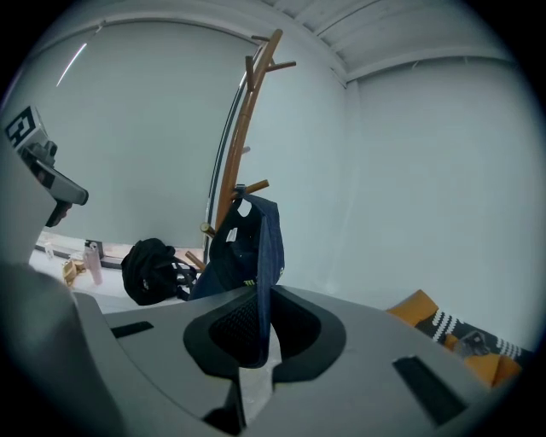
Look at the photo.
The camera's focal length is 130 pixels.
the depth at the rack seen at (243, 127)? A rough figure will do.
Answer: That's 0.26 m.
What's the camera's distance to the surface at (323, 249)? A rough figure will do.
Answer: Looks like 1.12 m.
What depth does the camera see the surface at (193, 142) at? A rough figure will do.
Answer: Its depth is about 0.68 m.
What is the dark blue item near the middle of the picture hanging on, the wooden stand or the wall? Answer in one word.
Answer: Stand
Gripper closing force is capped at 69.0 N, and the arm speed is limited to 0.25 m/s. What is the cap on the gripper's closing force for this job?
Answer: The gripper's closing force is capped at 69.0 N.
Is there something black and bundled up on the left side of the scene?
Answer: Yes, a black bundle that looks like fabric is lying there.
What's farther from the viewpoint: the surface at (270, 159) or the surface at (359, 288)?
Answer: Probably the surface at (359, 288).
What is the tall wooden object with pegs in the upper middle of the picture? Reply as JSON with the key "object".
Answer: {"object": "coat rack"}
